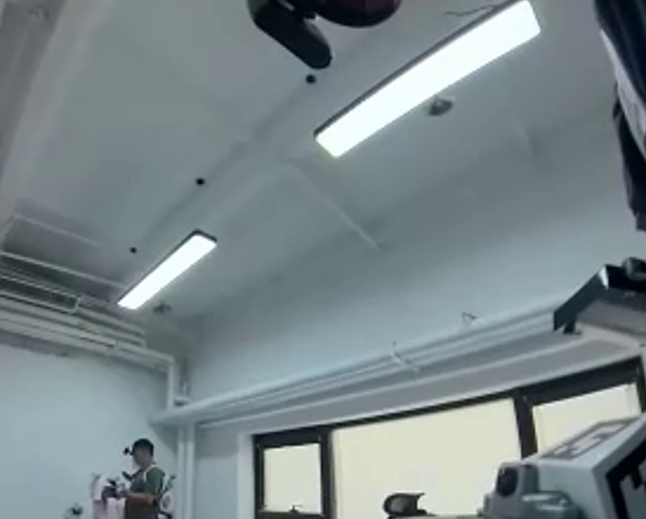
Seen from the camera, pixel (361,199) lies at a depth of 326 centimetres.
Pixel (373,487) is at a depth of 293 centimetres.
The z-distance from the camera to pixel (418,260) is 320 centimetres.
The distance of pixel (418,260) from pixel (260,260) is about 148 centimetres.
